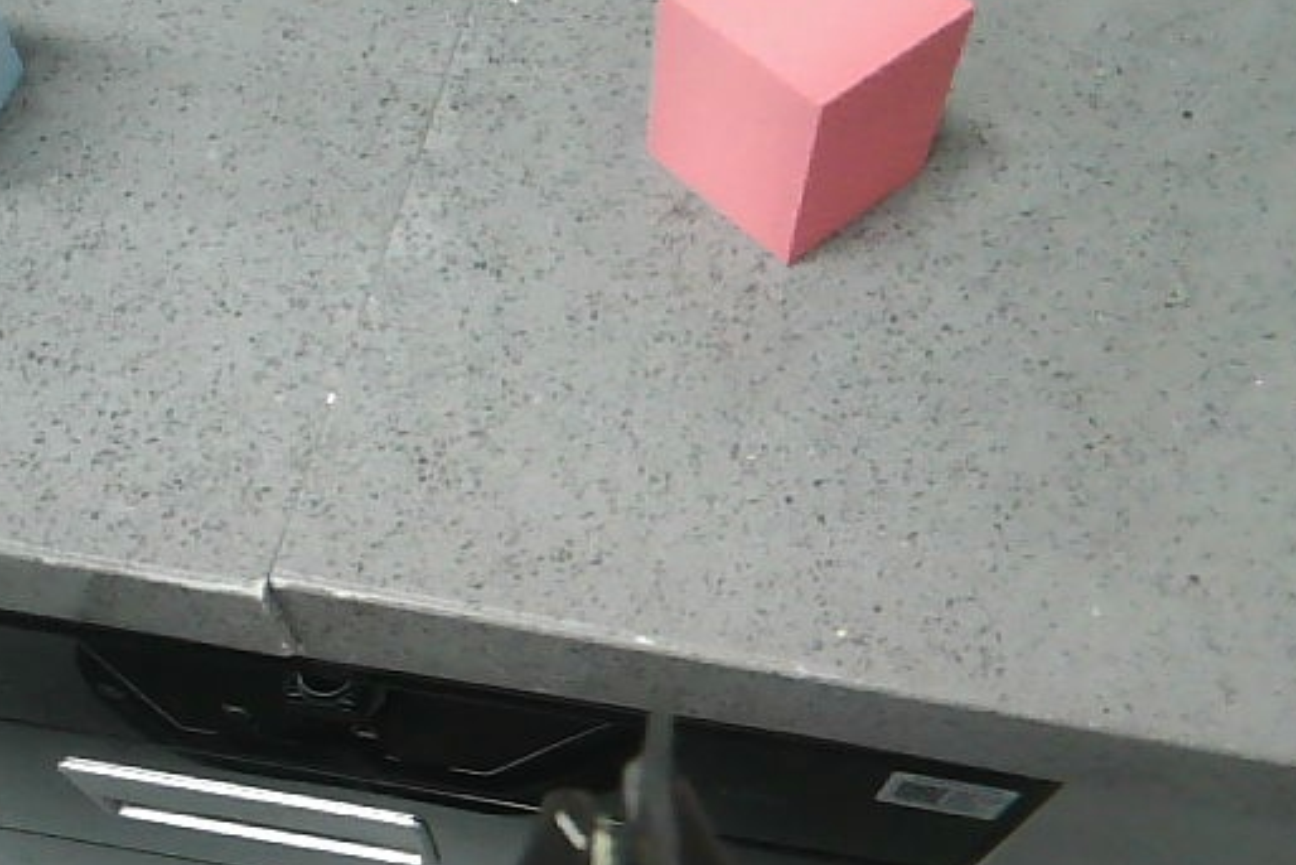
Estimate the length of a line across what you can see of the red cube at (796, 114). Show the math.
Actual size ≈ 8.4 cm
Edge pixels: (651, 114), (941, 114)
Size in pixels = 941 - 651 = 290 px
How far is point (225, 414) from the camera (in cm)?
33.8
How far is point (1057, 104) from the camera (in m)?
0.402
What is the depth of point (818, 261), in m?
0.368
